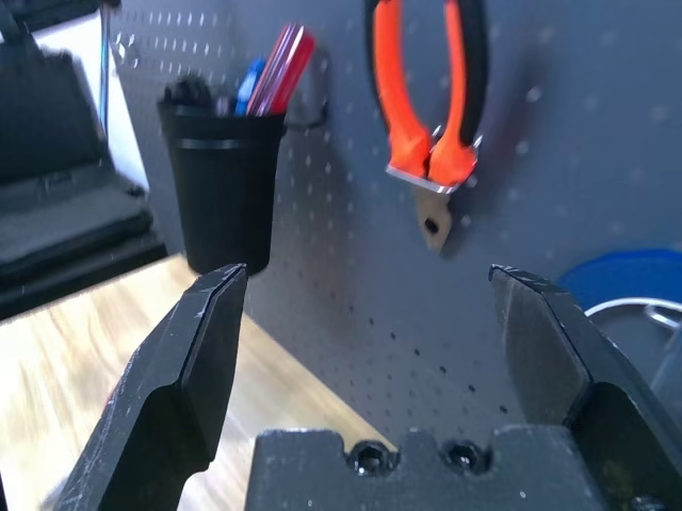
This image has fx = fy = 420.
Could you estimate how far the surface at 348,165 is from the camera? I'd say 30.8 cm.
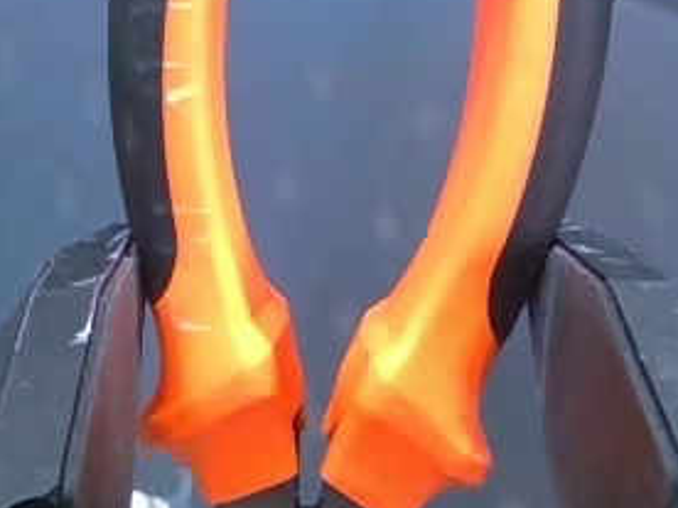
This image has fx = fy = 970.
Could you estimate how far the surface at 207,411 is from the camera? I'd say 12.0 cm.
